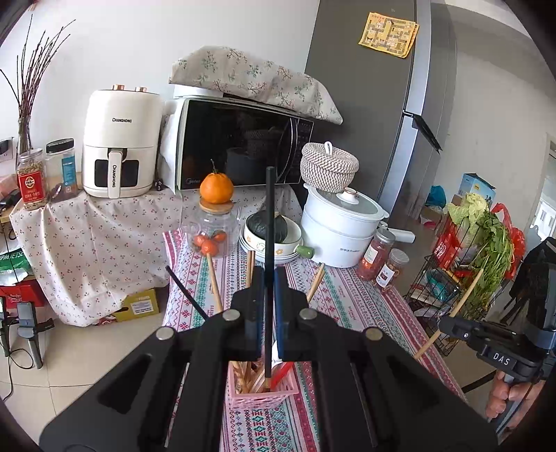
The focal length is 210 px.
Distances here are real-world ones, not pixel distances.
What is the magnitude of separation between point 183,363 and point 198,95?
1.766 feet

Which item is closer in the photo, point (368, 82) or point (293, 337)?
point (293, 337)

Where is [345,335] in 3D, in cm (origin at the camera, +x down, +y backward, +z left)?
(4.5, -7.0, -3.0)

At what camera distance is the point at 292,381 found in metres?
0.191

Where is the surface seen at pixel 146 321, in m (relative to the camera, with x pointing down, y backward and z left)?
(0.350, -0.582, 0.415)

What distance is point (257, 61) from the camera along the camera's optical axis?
447 mm

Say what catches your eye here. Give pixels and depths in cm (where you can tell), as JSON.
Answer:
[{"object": "microwave", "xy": [240, 143], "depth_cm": 57.2}, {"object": "fridge", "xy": [382, 87], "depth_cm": 60.1}, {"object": "air fryer", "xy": [120, 143], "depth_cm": 41.0}, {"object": "pink utensil holder", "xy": [259, 398], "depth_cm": 18.6}, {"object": "black chopstick", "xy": [268, 216]}]

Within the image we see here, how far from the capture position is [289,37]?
74.0 cm

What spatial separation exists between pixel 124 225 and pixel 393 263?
2.362 feet

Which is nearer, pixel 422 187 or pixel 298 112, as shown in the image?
pixel 298 112

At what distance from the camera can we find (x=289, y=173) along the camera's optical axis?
0.735 meters

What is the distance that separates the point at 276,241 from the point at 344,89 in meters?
0.698

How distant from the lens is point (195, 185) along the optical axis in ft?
1.789

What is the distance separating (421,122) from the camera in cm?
56.8

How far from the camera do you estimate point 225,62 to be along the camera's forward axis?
0.400m

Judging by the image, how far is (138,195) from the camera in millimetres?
514

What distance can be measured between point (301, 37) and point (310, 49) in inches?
3.20

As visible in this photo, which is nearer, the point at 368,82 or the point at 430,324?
the point at 430,324
